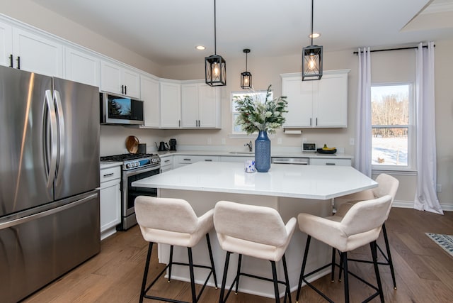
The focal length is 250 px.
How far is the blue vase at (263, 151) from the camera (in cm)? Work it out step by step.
Endpoints: (262, 130), (262, 172)
Physical size ≈ 39.5 cm
Size in the image = 172 - 130 = 42 px
Depth = focal length · physical size / size in the image = 250 · 39.5 / 42 = 235.1 cm
